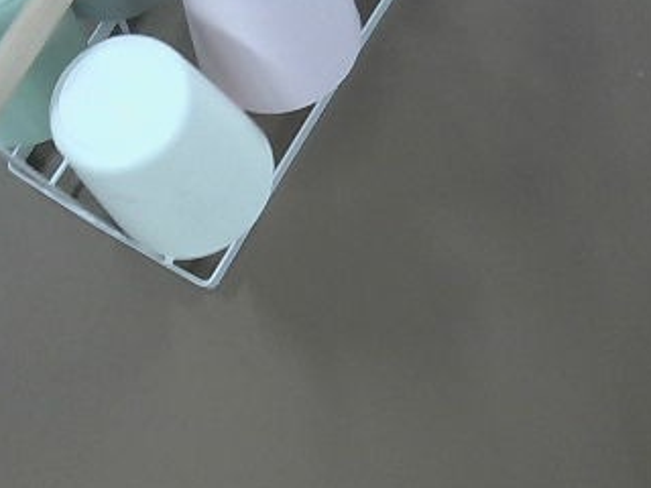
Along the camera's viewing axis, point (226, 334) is 19.1 in out.
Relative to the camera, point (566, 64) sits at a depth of 19.6 in.
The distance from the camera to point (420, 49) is 19.9 in.
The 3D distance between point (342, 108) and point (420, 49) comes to 2.0 in.
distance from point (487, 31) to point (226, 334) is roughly 8.2 in
